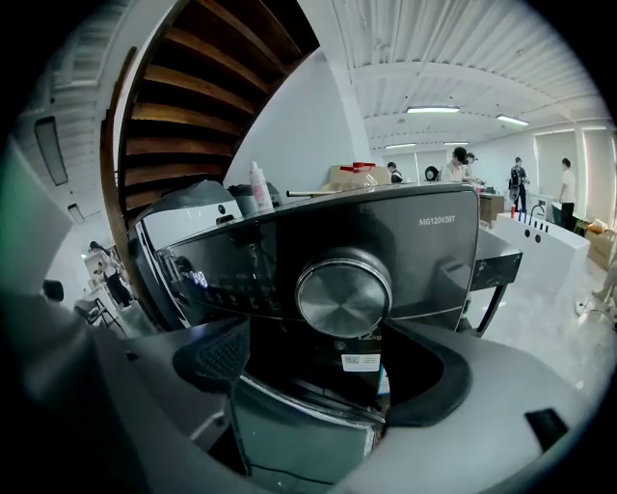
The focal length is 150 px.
As the crow flies, the surface at column 372, row 366 to the surface at column 351, row 294 is 108 millimetres.
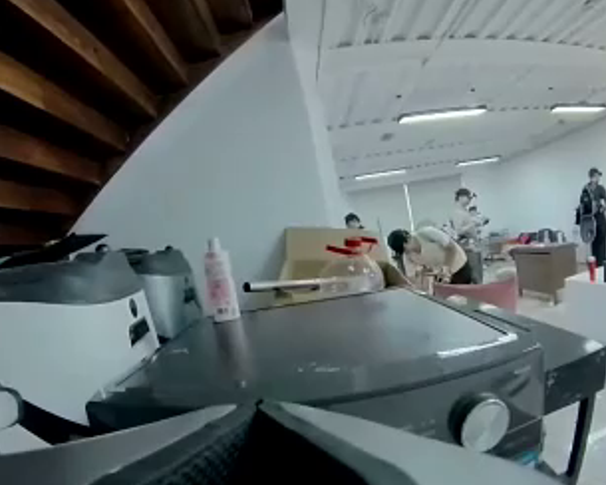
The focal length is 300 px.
As the crow flies, the surface at column 241, row 60 to the surface at column 372, row 221 is 4050 millimetres.
